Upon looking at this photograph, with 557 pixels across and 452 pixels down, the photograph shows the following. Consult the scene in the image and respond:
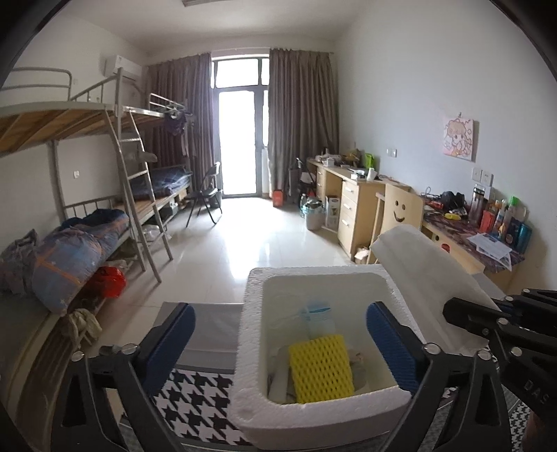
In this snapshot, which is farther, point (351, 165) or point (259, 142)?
point (259, 142)

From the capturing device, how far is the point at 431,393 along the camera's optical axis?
4.1cm

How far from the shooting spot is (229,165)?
328.8 cm

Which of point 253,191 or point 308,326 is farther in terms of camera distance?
point 253,191

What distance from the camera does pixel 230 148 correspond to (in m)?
3.166

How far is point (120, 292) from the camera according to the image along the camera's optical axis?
1.205 m

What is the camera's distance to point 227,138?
121.48 inches

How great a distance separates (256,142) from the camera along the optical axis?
10.395ft

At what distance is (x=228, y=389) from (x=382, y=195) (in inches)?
49.49

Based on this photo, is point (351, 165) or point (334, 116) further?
point (334, 116)

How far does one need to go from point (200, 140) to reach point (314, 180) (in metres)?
1.817

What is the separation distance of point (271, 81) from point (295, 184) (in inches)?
66.93

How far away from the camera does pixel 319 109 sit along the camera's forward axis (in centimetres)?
286.5

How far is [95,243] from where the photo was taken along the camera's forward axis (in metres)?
0.849

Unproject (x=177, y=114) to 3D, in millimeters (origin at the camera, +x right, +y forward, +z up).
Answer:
(-1218, 2019, 1520)

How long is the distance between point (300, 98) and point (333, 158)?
125.3cm

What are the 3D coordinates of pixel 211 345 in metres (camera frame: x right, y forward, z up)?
(-0.108, 0.299, -0.163)
